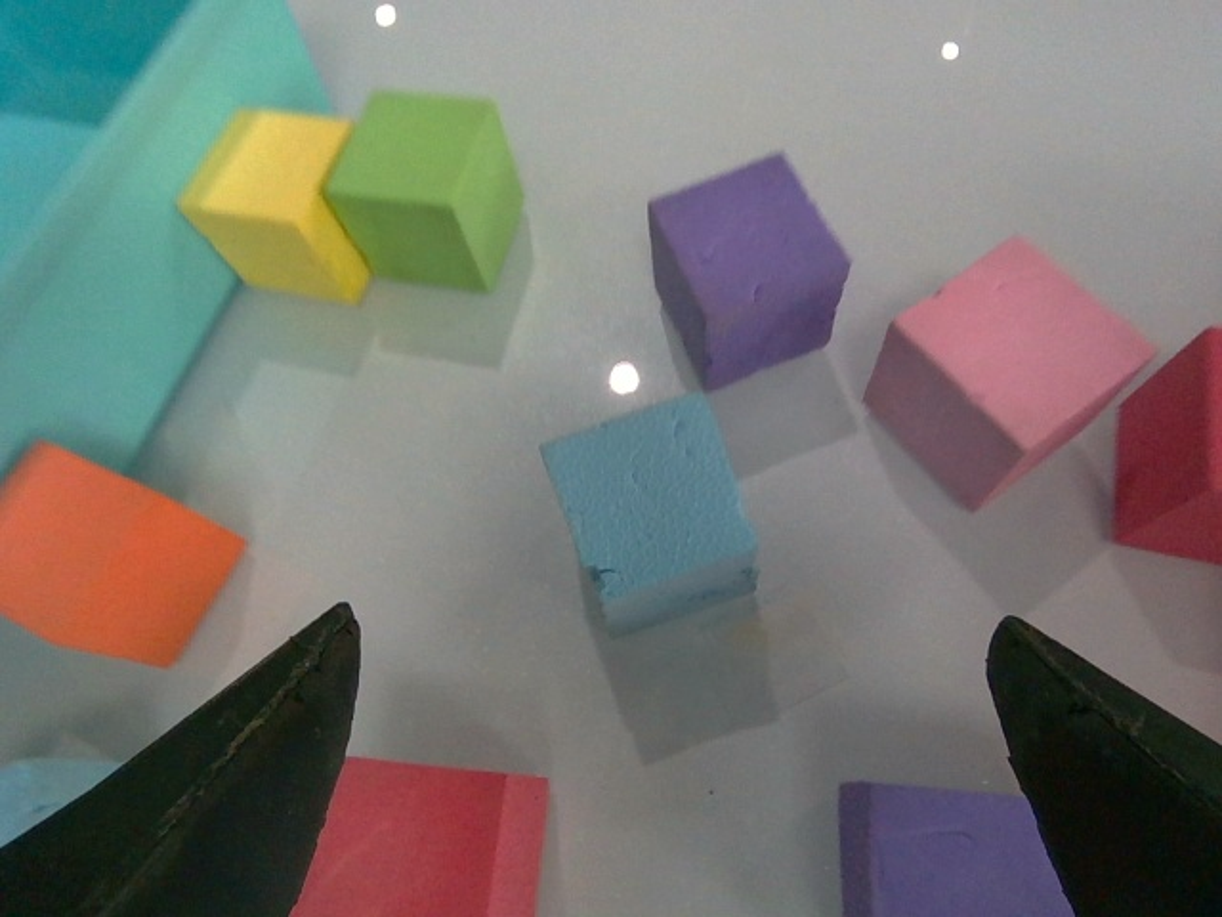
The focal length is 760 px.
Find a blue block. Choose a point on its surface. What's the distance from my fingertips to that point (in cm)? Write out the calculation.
Where the fingertips would meet: at (671, 638), depth ≈ 10.0 cm
Blue block: at (646, 488), depth ≈ 24.4 cm
Ahead = object depth - fingertip depth = 24.4 - 10.0 = 14.4 cm
Right of the fingertips ≈ 0.3 cm
Down from the fingertips ≈ -1.6 cm
Total distance = sqrt(ahead^2 + right^2 + down^2) = sqrt(14.4^2 + 0.3^2 + (-1.6)^2) = 14.5 cm
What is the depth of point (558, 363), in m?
0.344
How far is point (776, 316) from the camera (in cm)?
28.5
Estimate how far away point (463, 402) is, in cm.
34.2
